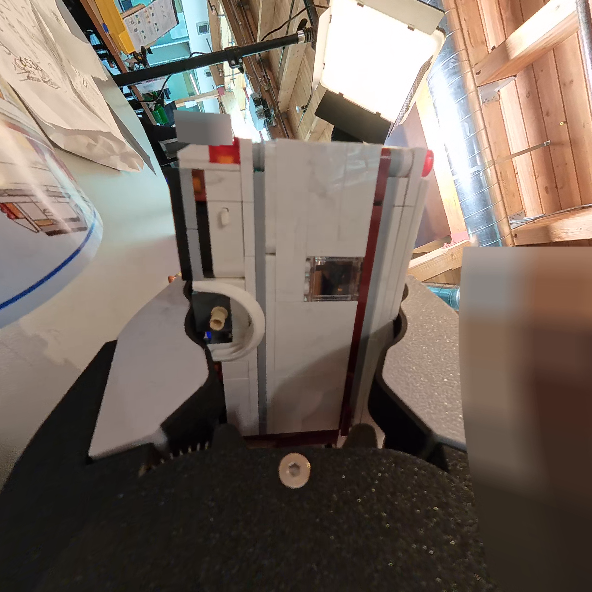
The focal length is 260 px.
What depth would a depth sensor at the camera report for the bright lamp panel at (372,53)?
Looks like 616 mm.
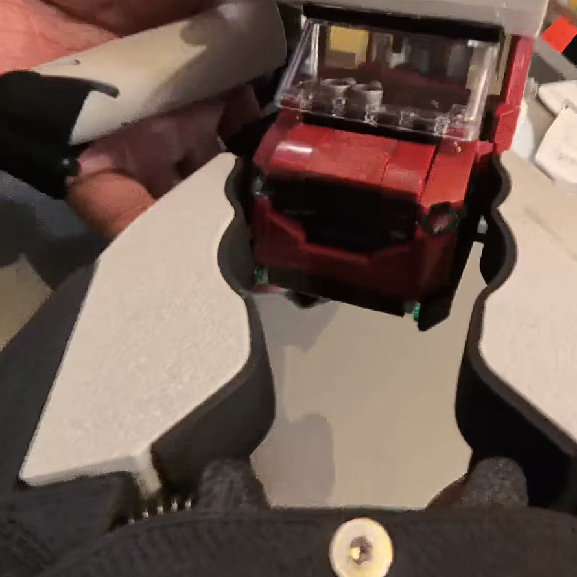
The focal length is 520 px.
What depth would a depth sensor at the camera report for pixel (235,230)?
Looks like 103 mm.
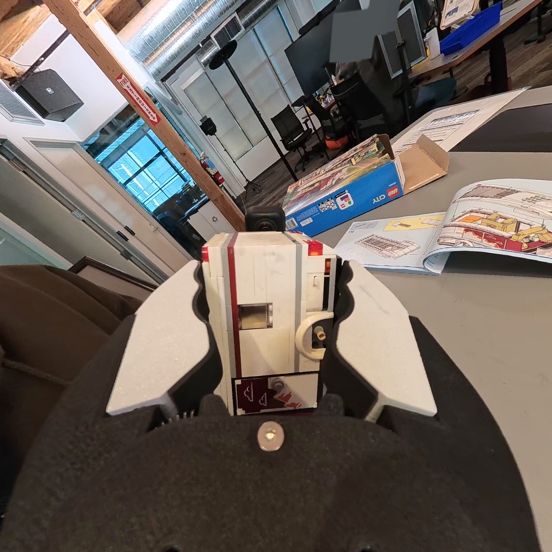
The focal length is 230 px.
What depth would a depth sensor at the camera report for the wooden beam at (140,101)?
Looks like 2344 mm.
